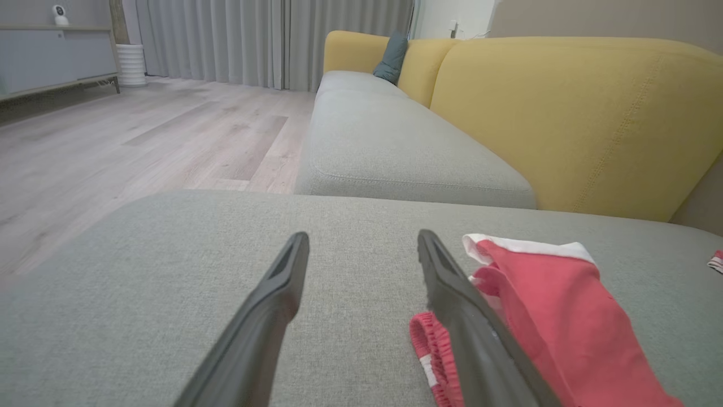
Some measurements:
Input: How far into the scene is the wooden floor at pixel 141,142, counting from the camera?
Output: The wooden floor at pixel 141,142 sits about 142 cm away.
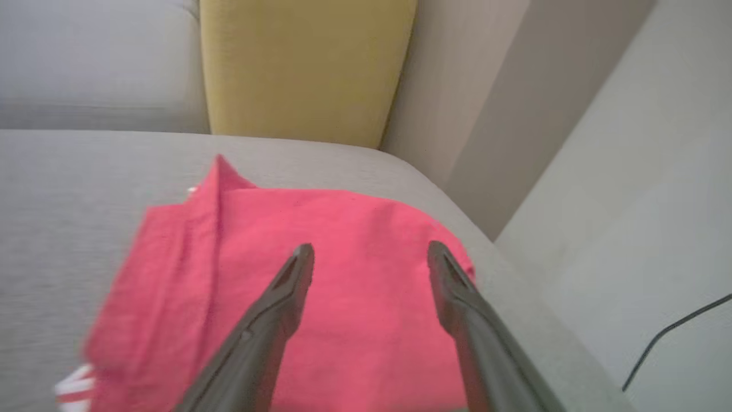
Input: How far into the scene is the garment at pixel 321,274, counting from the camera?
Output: The garment at pixel 321,274 sits about 17 cm away.
